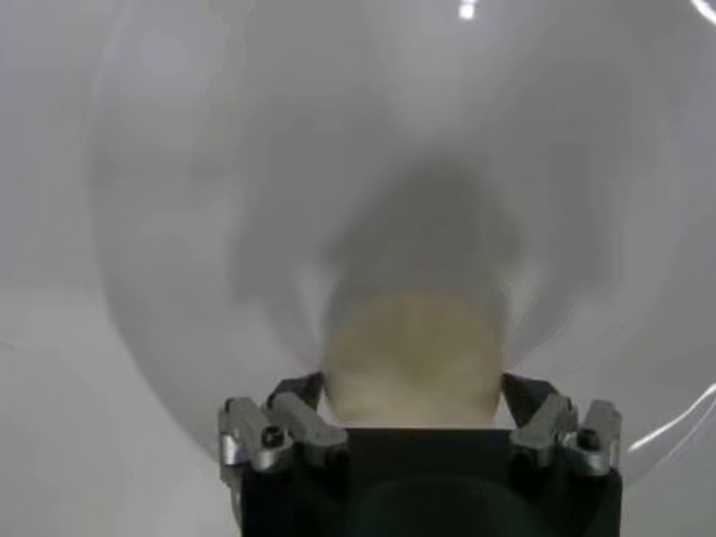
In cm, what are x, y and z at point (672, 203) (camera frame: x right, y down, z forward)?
(15.6, -3.2, 22.4)

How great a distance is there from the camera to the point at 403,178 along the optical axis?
227 mm

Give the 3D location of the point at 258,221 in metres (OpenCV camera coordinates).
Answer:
(-0.046, -0.022, 0.229)

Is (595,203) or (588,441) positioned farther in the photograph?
(595,203)

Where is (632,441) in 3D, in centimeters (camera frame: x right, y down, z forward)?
(14.4, 9.1, 24.0)

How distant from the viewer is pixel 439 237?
0.23 m

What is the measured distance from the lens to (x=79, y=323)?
9.62 inches

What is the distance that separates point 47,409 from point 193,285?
0.344 ft

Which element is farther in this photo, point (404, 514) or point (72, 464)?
point (72, 464)

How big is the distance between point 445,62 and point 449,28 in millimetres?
15

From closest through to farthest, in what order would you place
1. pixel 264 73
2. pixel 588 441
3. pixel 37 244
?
pixel 588 441
pixel 264 73
pixel 37 244

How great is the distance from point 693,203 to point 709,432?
0.12 metres

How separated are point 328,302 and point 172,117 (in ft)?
0.35

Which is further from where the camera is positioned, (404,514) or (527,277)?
(527,277)

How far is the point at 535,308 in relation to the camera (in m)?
0.23

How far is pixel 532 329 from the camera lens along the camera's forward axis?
0.24 meters

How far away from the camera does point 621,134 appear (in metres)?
0.22

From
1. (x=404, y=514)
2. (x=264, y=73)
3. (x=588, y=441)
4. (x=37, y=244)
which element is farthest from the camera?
(x=37, y=244)

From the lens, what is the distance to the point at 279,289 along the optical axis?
0.763 feet

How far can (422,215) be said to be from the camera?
0.23 meters

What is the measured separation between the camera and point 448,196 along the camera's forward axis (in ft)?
0.75

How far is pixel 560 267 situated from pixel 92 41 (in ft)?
0.81

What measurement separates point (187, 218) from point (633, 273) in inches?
8.56
